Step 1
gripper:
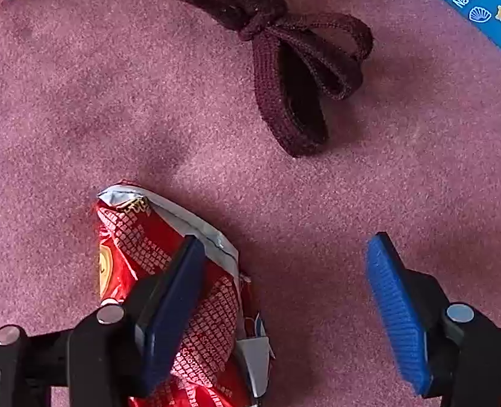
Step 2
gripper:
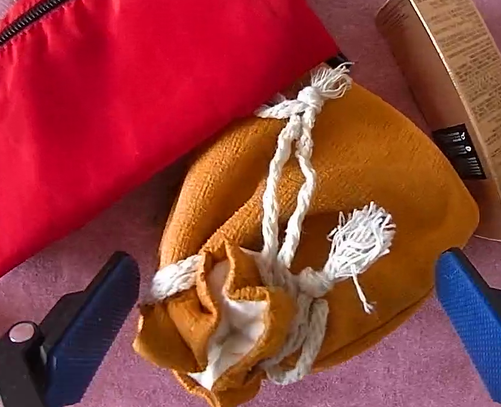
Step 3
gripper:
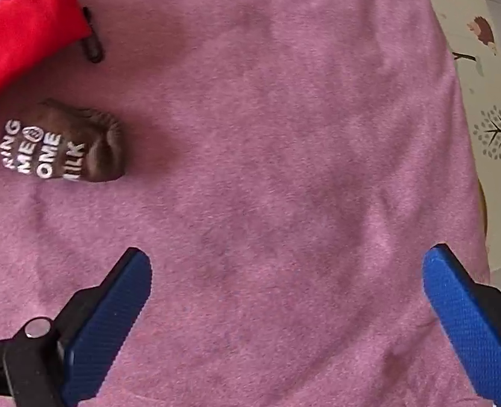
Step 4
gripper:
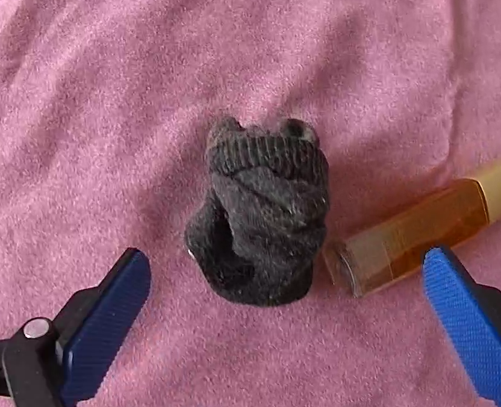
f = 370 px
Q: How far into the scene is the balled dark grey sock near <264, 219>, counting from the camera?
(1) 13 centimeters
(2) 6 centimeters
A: (1) 13 centimeters
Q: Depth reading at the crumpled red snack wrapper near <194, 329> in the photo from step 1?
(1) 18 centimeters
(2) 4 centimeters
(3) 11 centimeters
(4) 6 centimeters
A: (3) 11 centimeters
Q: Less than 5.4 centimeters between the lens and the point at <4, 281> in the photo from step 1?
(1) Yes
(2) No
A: (2) No
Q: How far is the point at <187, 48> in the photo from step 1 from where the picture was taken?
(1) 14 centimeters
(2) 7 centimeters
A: (1) 14 centimeters
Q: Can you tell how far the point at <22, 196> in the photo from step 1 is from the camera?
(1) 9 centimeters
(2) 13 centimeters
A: (2) 13 centimeters
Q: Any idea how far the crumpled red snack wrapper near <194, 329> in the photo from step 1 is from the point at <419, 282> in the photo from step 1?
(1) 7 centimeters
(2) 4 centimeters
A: (1) 7 centimeters
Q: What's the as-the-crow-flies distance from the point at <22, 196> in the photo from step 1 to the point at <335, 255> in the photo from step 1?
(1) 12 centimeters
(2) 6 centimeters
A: (1) 12 centimeters
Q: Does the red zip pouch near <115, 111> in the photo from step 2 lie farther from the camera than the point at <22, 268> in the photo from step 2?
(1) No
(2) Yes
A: (1) No
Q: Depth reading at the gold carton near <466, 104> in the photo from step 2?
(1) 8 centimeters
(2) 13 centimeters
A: (2) 13 centimeters
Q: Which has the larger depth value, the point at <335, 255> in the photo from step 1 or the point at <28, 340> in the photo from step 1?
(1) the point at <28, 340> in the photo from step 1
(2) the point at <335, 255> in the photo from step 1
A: (2) the point at <335, 255> in the photo from step 1
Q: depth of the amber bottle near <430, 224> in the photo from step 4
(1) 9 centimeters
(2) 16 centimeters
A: (2) 16 centimeters
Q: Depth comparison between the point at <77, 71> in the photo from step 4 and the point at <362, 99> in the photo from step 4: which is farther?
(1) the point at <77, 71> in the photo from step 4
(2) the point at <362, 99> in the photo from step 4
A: (2) the point at <362, 99> in the photo from step 4
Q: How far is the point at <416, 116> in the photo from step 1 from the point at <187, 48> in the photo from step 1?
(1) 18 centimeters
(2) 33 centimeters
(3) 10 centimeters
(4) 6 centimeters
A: (3) 10 centimeters
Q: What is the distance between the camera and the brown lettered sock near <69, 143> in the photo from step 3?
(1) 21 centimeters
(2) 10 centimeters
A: (1) 21 centimeters
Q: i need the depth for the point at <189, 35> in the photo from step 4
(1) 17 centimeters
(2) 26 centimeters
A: (1) 17 centimeters
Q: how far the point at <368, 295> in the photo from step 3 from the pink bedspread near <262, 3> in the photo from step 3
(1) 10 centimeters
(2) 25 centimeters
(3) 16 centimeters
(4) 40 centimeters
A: (2) 25 centimeters
